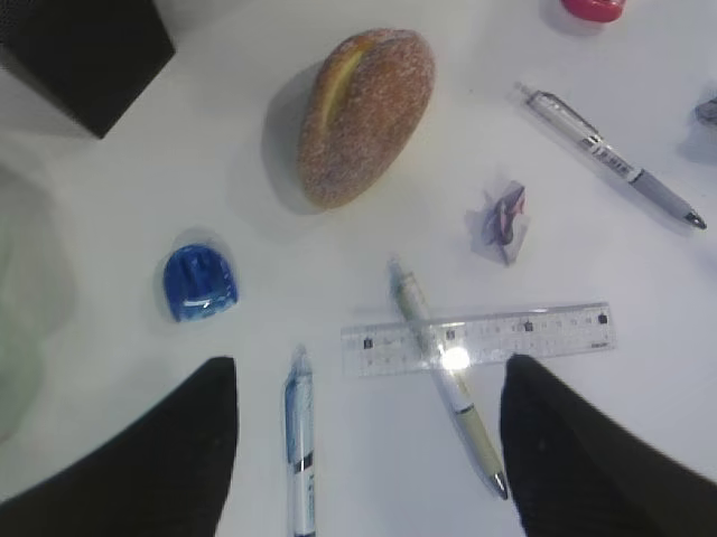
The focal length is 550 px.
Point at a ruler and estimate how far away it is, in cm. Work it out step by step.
Position in the image: (543, 332)
Edges: (343, 353), (613, 327)
Size in pixels = √((613 - 343)² + (353 - 327)²) = 271 px
Real size ≈ 16.6 cm
Depth = focal length × real size / size in pixels = 550 × 16.6 / 271 = 33.7 cm
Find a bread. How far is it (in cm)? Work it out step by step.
Position in the image: (374, 83)
Edges: (316, 202), (402, 30)
Size in pixels = √((402 - 316)² + (202 - 30)²) = 192 px
Real size ≈ 10.7 cm
Depth = focal length × real size / size in pixels = 550 × 10.7 / 192 = 30.7 cm
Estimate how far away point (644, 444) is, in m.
0.08
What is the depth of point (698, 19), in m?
0.38
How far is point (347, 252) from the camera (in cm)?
33.2
